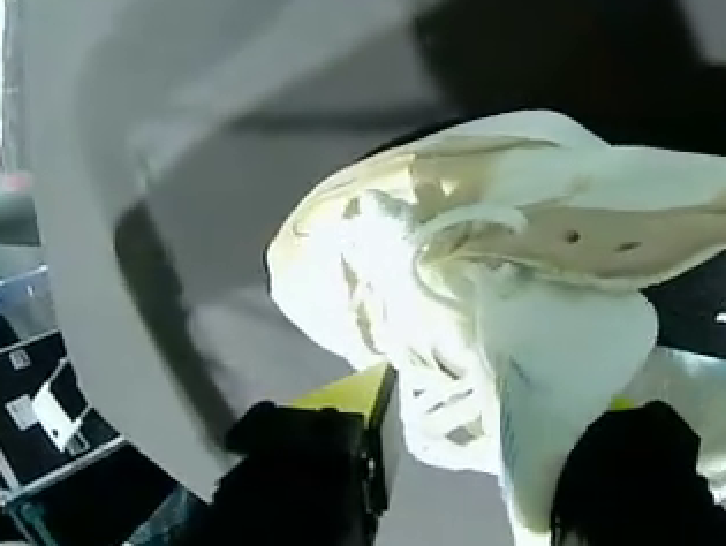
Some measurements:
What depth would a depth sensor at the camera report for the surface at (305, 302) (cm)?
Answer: The depth is 20.9 cm.
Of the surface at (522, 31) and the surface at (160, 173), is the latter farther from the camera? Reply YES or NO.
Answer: YES
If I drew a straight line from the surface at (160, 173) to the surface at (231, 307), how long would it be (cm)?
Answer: Roughly 12.0 cm.
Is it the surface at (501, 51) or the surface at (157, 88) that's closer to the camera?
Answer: The surface at (501, 51) sits closer.
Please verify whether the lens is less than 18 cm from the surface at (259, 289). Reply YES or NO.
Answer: NO
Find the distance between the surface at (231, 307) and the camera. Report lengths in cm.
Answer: About 35.2 cm.
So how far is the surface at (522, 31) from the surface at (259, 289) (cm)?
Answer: The distance is about 22.8 cm.
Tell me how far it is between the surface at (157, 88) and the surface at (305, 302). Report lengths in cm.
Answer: Around 24.1 cm.
